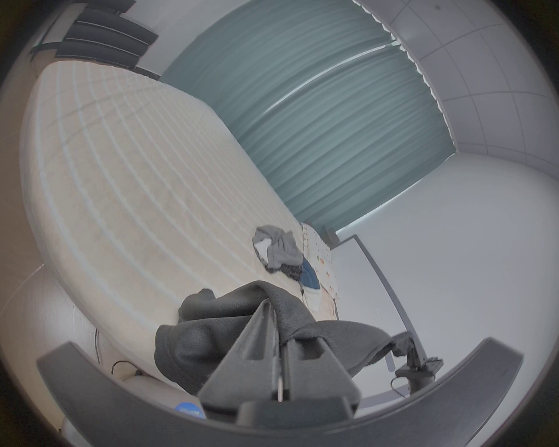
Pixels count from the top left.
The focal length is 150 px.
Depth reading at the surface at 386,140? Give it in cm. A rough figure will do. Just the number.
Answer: 139
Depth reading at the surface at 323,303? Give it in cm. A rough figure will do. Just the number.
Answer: 92
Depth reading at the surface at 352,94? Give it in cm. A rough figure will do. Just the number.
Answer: 124
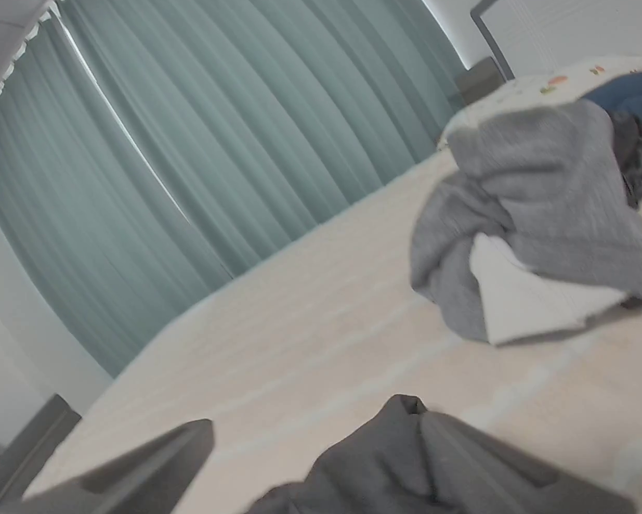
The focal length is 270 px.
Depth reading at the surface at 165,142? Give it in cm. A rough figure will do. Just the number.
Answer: 130
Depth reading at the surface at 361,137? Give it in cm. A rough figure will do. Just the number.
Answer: 130
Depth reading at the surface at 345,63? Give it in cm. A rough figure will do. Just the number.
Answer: 119
